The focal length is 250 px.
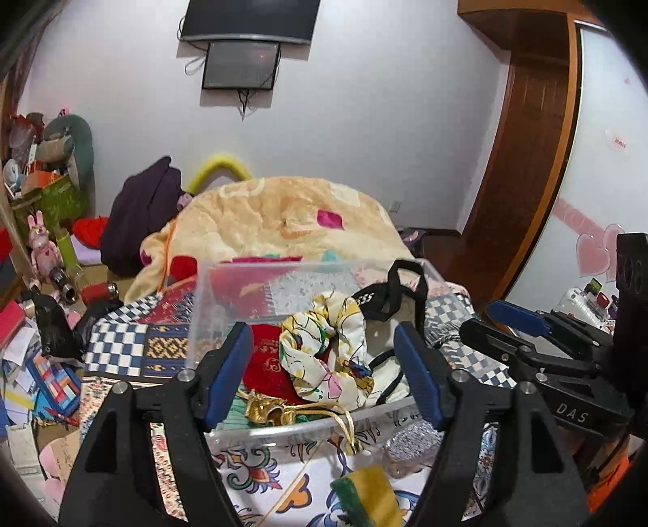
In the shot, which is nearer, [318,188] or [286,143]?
[318,188]

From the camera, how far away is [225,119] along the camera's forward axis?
1162mm

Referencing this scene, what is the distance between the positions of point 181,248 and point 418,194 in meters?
1.809

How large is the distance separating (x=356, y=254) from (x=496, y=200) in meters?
1.878

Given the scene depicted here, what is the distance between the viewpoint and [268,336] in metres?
0.196

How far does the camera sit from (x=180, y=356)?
211 millimetres

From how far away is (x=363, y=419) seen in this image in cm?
13.0

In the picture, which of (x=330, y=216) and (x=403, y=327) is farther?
(x=330, y=216)

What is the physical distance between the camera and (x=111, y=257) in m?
0.541

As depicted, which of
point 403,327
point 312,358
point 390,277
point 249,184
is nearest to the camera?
point 403,327

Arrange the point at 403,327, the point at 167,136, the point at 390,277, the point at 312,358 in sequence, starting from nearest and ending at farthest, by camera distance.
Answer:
the point at 403,327
the point at 312,358
the point at 390,277
the point at 167,136

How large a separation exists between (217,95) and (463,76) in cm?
177.9

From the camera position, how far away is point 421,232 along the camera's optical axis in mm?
1567

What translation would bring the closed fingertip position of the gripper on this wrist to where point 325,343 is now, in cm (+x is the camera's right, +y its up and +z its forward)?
(0.1, -2.9, 5.6)

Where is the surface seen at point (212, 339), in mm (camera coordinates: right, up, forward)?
(-105, -72, 209)

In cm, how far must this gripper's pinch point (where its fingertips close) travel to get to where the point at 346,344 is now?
5.5

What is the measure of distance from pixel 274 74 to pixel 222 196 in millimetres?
858

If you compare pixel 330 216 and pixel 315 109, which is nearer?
pixel 330 216

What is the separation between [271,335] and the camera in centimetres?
19.7

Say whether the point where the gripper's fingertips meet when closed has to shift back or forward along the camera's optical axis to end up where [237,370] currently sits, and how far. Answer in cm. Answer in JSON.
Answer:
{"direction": "back", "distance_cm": 4.1}

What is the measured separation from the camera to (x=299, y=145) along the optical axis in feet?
4.573

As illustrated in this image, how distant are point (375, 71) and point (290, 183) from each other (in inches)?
43.82

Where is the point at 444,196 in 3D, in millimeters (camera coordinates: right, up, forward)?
(1061, 573, 1972)

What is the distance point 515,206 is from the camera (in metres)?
1.550

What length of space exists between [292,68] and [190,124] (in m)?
0.655

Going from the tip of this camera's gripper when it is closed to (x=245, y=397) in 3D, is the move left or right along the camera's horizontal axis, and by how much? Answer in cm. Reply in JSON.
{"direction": "left", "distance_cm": 5.9}

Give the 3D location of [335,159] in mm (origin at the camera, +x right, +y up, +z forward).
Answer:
(69, 657, 1512)
